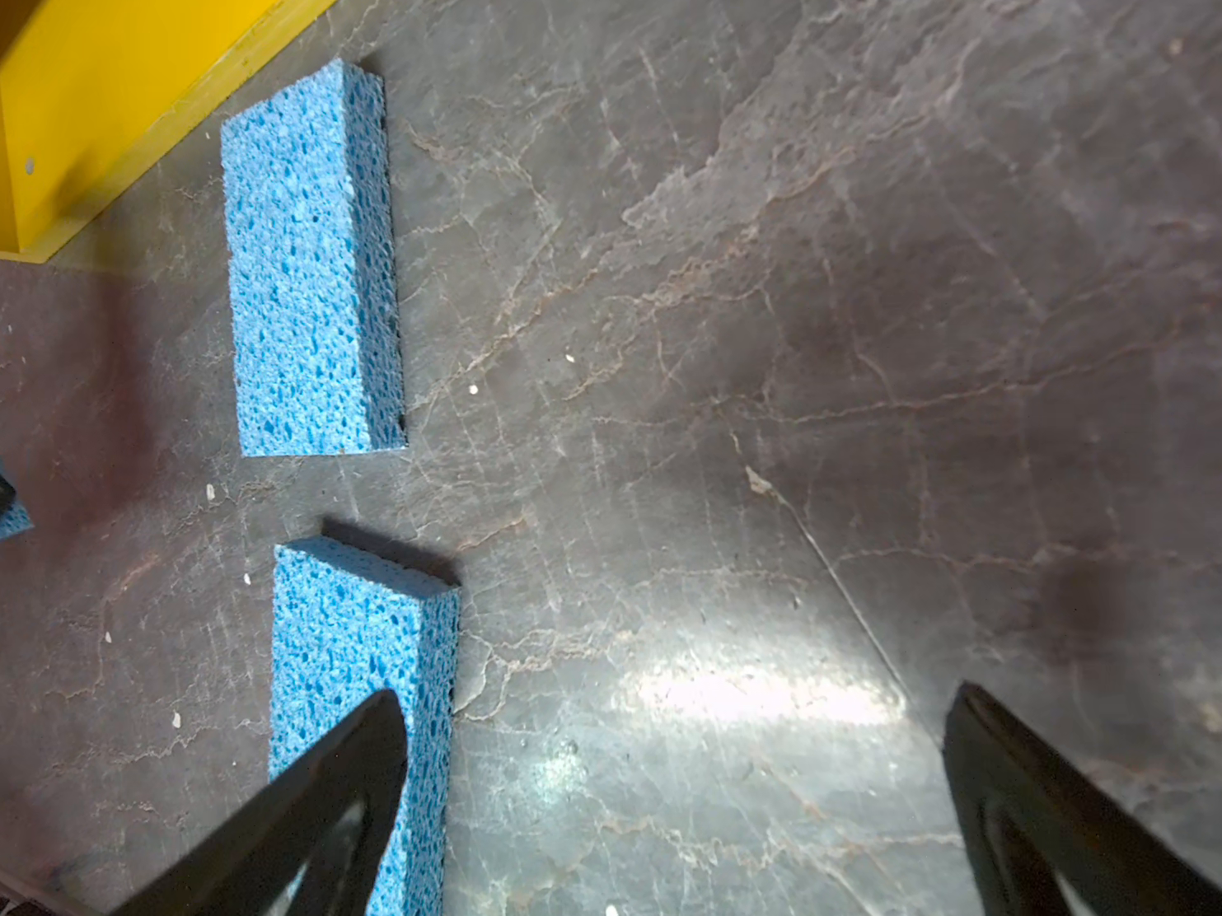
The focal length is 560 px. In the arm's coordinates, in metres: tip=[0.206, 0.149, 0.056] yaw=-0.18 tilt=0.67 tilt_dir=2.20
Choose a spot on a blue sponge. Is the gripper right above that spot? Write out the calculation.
Blue sponge: at (317, 365)
Spot straight below the gripper: (755, 627)
Error right in the picture ~ -0.148 m
Error up in the picture ~ 0.063 m
Picture right, in the arm's axes = (cos(yaw), sin(yaw)) = (cos(-0.18), sin(-0.18)) = (0.984, -0.179)
Picture up, in the arm's axes = (-sin(yaw), cos(yaw)) = (0.179, 0.984)
Move = error right * picture right + error up * picture up = -0.148 * (0.984, -0.179) + 0.063 * (0.179, 0.984) = (-0.134, 0.088) m
Target = tip + move = (0.206, 0.149) + (-0.134, 0.088) = (0.072, 0.237) m
Distance to move = sqrt((-0.134)**2 + 0.088**2) = 0.160 m
Lined up (within 0.02 m)? 0.160 >= 0.02, so no
